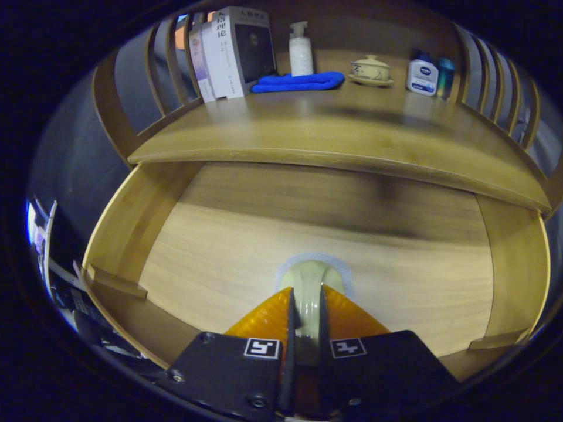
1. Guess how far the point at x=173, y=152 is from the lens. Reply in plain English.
Looks like 153 mm.
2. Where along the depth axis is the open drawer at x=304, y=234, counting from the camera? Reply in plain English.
The camera is 202 mm from the open drawer at x=304, y=234.
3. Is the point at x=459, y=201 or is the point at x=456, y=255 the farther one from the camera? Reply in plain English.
The point at x=459, y=201 is deeper.
